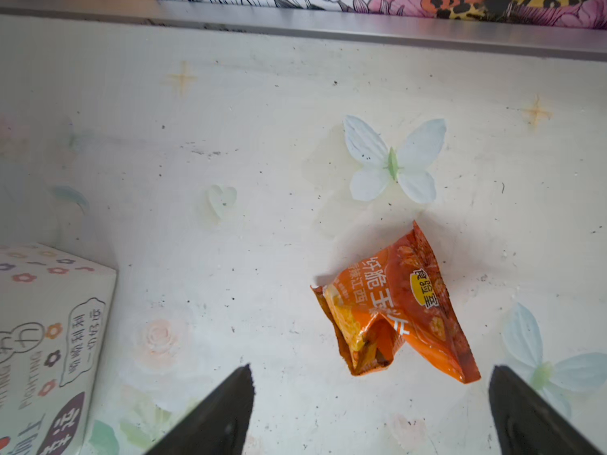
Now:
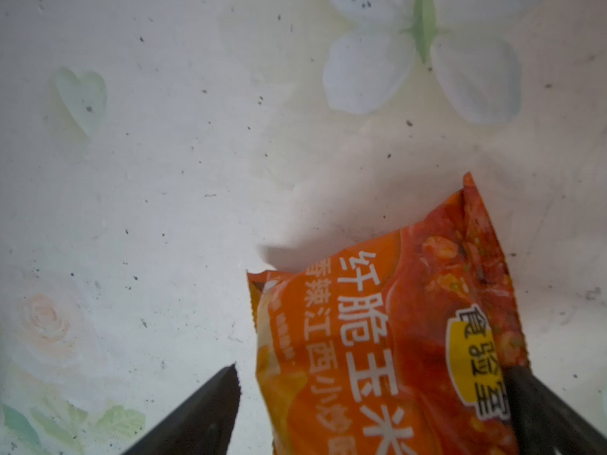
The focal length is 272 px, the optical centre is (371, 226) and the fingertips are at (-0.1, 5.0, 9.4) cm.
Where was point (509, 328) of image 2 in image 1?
[437, 279]
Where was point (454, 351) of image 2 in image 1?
[414, 285]
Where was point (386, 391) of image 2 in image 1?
[388, 306]
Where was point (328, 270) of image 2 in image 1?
[358, 266]
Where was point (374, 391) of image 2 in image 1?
[383, 306]
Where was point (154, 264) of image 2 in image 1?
[247, 288]
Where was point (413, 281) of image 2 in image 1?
[394, 263]
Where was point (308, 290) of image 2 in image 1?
[350, 273]
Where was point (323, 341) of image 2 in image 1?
[360, 288]
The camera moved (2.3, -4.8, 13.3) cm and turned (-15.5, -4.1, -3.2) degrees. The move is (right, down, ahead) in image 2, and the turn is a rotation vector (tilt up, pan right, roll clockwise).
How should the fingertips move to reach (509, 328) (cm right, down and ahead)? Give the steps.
Match in image 1: (437, 279)
Lens distortion: small
Without the rotation = (437, 279) rotated by (15.5, 4.1, 3.2) degrees = (456, 209)
Disparity in y = 209 - 328 = -119 px
Pixels from centre = 209 - 226 = -17 px
Depth = (focal length · move down - pixels from centre · move ahead) / disparity = (272 · (-4.8) - (-17) · 13.3) / (-119) = (-1305.6 - (-226.1)) / (-119) = -1079.5 / (-119) = 9.1 cm
Right of the camera ≈ 4.6 cm
Down from the camera ≈ 3.2 cm
Offset = (right, down, depth) - fingertips = (4.6, 3.2, 9.1) - (-0.1, 5.0, 9.4) = (4.7, -1.8, -0.3) cm
Between the fingers? no
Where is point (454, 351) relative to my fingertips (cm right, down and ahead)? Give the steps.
Match in image 1: (414, 285)
Lens distortion: small
Without the rotation = (414, 285) rotated by (15.5, 4.1, 3.2) degrees = (432, 214)
Disparity in y = 214 - 351 = -137 px
Pixels from centre = 214 - 226 = -12 px
Depth = (focal length · move down - pixels from centre · move ahead) / disparity = (272 · (-4.8) - (-12) · 13.3) / (-137) = (-1305.6 - (-159.6)) / (-137) = -1146 / (-137) = 8.4 cm
Right of the camera ≈ 2.6 cm
Down from the camera ≈ 3.6 cm
Offset = (right, down, depth) - fingertips = (2.6, 3.6, 8.4) - (-0.1, 5.0, 9.4) = (2.7, -1.4, -1.0) cm
Between the fingers? maybe
